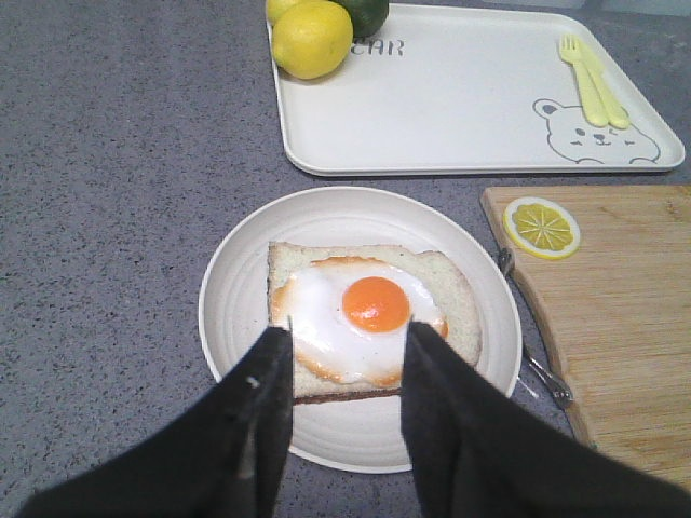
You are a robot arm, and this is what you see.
**Question:** Facing the camera, which way do I nudge the lemon slice seen at x=538, y=223 so it gets nearer the egg-topped slice seen at x=349, y=308, my right or left?
**Answer:** right

**Question:** If you cropped rows off the top of the photo one at a time, which of the egg-topped slice seen at x=349, y=308 or the lemon slice seen at x=538, y=223 would disappear first?
**Answer:** the lemon slice

**Question:** Splitting the image down the middle and listing items per half, on which half's list, left or right, does the white rectangular tray seen at x=457, y=91 appear?
**Answer:** right

**Question:** If the lemon slice seen at x=538, y=223 is pushed straight away from the egg-topped slice seen at x=349, y=308, which way does the lemon slice seen at x=538, y=223 slide in the image, right or left?
**Answer:** right

**Question:** Would tapping the white rectangular tray seen at x=457, y=91 from the right move it closer to the middle of the image?
**Answer:** yes

